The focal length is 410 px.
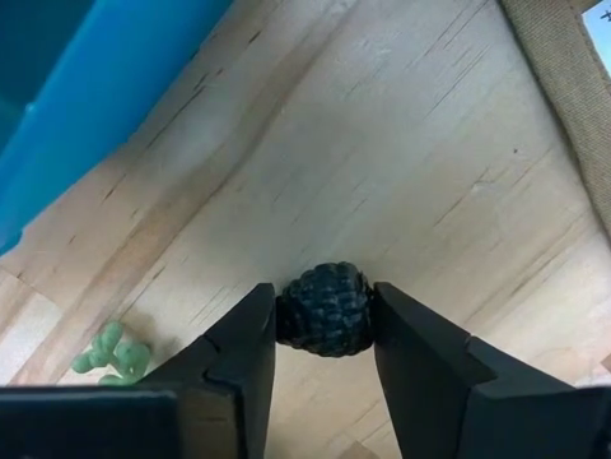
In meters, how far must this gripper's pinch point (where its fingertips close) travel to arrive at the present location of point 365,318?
0.012

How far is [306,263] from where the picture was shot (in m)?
0.113

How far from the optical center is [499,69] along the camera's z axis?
0.332ft

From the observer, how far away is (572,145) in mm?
108

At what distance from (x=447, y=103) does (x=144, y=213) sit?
3.20 inches

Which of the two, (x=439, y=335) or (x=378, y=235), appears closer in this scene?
(x=439, y=335)

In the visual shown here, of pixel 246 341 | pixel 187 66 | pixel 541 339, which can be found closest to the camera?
pixel 246 341

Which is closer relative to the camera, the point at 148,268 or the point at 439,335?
the point at 439,335

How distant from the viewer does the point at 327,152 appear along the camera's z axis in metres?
0.104

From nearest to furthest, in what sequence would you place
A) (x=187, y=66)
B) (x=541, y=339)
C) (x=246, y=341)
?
1. (x=246, y=341)
2. (x=187, y=66)
3. (x=541, y=339)

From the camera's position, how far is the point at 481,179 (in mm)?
109

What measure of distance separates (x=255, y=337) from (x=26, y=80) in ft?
0.253

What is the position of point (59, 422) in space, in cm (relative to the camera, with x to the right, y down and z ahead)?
(-2.1, 1.7, 3.4)

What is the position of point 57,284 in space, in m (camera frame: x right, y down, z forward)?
(-0.067, 0.015, 0.109)

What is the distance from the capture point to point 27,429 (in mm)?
35

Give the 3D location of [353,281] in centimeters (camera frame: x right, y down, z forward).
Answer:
(1.2, 1.3, 10.3)

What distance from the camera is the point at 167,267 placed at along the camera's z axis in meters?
0.110

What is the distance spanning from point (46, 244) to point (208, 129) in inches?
2.09

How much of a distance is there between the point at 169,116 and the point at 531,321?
0.382 ft

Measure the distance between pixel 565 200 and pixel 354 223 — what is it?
58 mm

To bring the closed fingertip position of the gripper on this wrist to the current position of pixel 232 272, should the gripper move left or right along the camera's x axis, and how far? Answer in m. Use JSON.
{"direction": "left", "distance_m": 0.027}

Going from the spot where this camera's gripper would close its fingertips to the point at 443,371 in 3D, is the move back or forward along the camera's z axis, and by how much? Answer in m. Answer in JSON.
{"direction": "back", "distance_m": 0.043}

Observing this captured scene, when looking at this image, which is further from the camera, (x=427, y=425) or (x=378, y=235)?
(x=378, y=235)

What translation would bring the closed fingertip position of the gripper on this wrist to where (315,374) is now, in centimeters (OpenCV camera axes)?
(-0.4, 2.3, 1.4)

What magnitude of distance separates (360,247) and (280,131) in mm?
37

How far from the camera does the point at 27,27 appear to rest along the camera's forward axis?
8.7 centimetres

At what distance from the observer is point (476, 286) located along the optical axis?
118mm
